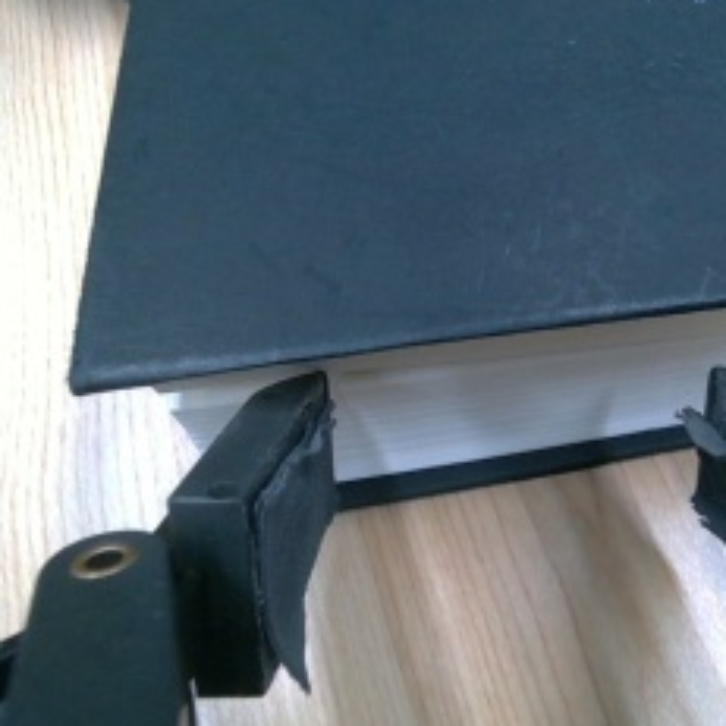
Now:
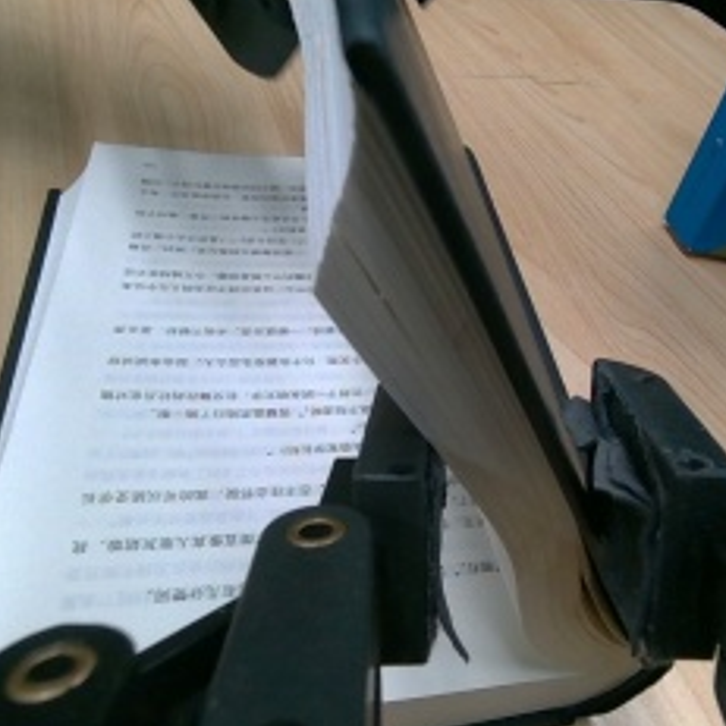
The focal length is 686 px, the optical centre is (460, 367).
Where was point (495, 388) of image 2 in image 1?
moved
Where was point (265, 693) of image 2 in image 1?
on the gripper
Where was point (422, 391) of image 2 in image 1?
moved
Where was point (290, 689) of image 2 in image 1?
on the gripper
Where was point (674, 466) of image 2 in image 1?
on the gripper
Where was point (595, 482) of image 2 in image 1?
on the gripper
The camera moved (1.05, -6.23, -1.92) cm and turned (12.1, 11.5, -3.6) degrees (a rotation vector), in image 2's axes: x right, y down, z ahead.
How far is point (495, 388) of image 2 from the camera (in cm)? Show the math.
Same point in image 1: it moved, so can't triangulate
Depth ~ 7.8 cm
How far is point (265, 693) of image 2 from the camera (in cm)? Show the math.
Same point in image 1: it moves with the camera, so can't triangulate
Depth ~ 5.0 cm
